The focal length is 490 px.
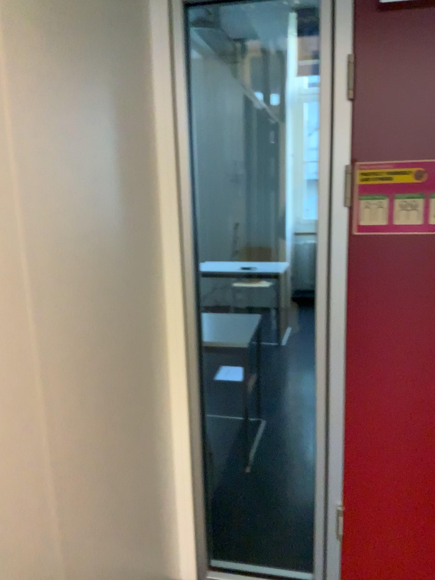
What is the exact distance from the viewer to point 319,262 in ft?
5.06

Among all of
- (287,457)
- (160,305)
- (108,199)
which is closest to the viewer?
(108,199)

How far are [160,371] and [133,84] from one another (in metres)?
0.91

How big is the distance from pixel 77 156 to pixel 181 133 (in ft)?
1.84

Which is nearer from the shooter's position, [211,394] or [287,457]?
[287,457]

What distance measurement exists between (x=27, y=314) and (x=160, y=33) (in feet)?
3.35

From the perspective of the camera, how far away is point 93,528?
117 centimetres

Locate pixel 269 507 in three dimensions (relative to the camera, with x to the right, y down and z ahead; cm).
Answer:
(26, 110, 239)

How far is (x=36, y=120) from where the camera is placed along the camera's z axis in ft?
3.01

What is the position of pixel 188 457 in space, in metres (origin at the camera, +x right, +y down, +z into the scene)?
(-0.10, 0.64, 1.79)

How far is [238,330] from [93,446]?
6.32ft

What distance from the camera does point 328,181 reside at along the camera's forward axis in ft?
4.81

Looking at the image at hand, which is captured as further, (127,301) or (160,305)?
(160,305)

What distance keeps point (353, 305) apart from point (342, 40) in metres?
0.77

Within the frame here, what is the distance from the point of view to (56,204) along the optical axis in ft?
3.25

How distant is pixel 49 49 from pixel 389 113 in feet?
3.03

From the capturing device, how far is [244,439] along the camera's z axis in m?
3.04

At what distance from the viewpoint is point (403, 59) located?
1.35 m

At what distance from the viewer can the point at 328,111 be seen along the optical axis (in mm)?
1426

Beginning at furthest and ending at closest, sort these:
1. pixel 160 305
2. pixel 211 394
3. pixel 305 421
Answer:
pixel 211 394, pixel 305 421, pixel 160 305

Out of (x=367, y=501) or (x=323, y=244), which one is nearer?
(x=323, y=244)

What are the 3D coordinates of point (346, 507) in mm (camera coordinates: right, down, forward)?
(445, 765, 1665)

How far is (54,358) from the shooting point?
100cm
